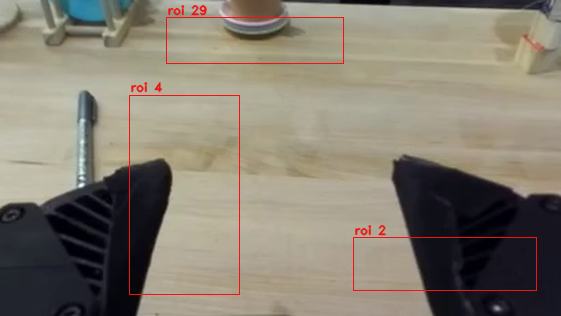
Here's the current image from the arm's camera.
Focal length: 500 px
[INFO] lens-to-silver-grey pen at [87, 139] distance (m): 0.427
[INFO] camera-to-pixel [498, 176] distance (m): 0.405
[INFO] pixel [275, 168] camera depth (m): 0.411
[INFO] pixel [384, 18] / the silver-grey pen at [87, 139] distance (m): 0.374
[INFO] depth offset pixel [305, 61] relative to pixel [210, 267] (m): 0.191
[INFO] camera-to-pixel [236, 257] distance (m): 0.348
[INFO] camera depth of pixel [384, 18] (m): 0.604
